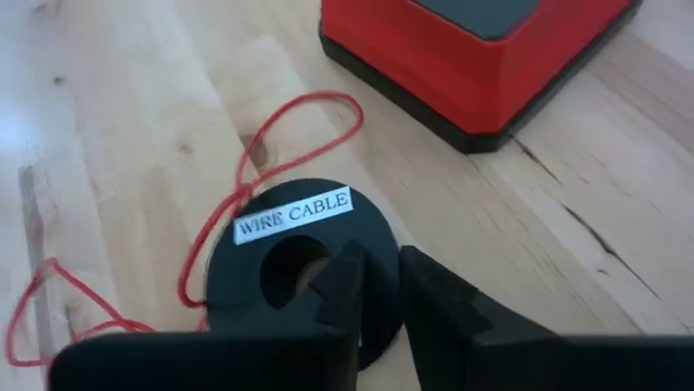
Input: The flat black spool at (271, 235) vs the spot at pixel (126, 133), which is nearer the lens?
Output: the flat black spool at (271, 235)
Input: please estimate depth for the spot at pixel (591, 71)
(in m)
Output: around 0.151 m
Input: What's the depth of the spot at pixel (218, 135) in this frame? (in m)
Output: around 0.186 m
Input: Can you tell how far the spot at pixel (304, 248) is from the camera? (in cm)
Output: around 12.6 cm
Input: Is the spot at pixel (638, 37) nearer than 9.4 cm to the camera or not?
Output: no
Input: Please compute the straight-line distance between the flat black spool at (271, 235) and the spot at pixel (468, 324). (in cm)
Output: around 7.7 cm
